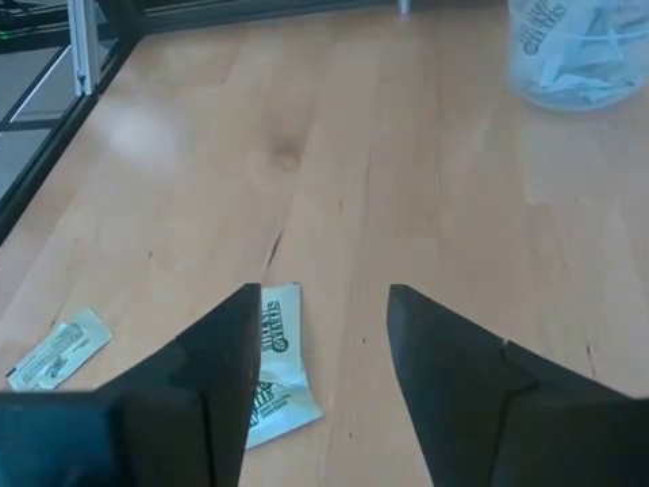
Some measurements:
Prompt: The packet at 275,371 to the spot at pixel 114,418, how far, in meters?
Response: ~0.195 meters

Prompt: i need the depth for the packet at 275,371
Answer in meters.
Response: ~0.222 meters

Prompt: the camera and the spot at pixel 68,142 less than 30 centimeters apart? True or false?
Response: false

